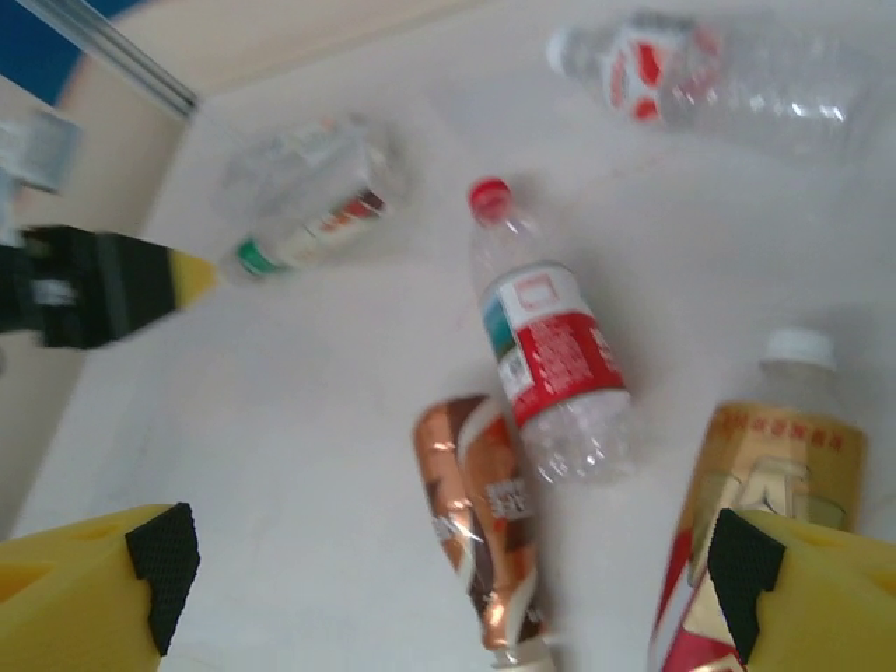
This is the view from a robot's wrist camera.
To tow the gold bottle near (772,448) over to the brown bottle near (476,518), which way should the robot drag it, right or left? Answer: Left
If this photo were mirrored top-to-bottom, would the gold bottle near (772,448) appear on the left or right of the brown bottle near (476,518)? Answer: Right
